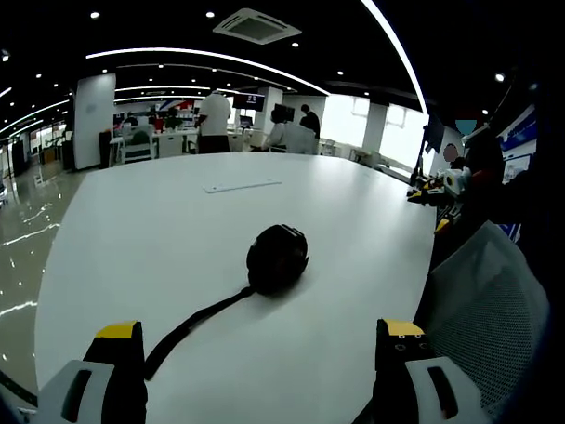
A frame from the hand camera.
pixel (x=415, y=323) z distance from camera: 8.8 inches
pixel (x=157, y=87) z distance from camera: 186.3 inches
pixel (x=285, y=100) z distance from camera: 274.9 inches
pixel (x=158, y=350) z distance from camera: 5.4 inches
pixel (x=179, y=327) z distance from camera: 6.6 inches
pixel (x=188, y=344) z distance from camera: 6.2 inches
